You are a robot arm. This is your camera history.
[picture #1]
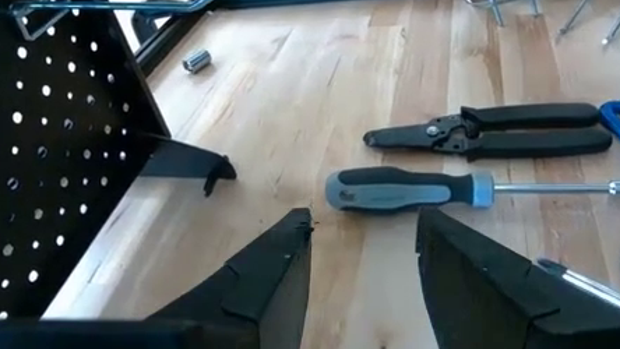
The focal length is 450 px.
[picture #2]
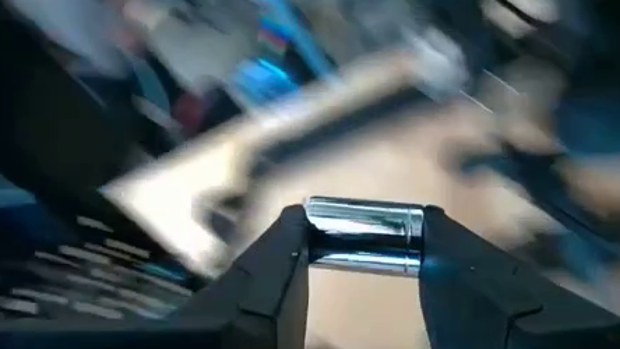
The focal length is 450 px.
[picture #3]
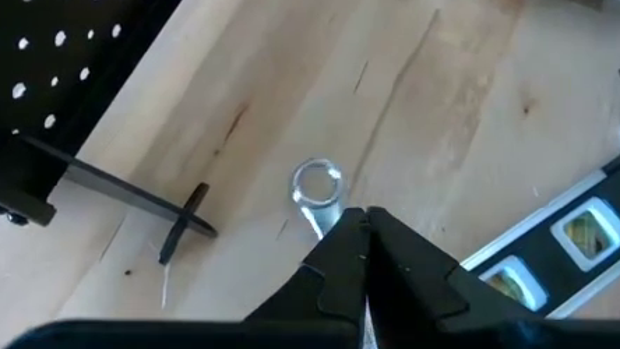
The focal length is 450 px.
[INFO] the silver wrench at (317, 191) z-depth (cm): 21
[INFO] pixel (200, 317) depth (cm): 19
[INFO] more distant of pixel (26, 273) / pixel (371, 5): pixel (371, 5)
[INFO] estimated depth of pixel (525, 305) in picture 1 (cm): 6
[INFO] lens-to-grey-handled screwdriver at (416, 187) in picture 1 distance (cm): 27
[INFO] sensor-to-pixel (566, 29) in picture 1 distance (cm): 39
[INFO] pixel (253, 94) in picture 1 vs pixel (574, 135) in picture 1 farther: pixel (253, 94) in picture 1
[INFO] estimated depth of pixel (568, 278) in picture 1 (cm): 23
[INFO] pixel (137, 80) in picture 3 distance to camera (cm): 24
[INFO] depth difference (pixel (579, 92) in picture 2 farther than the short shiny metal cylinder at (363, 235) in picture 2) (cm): 14
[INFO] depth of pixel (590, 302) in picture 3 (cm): 20
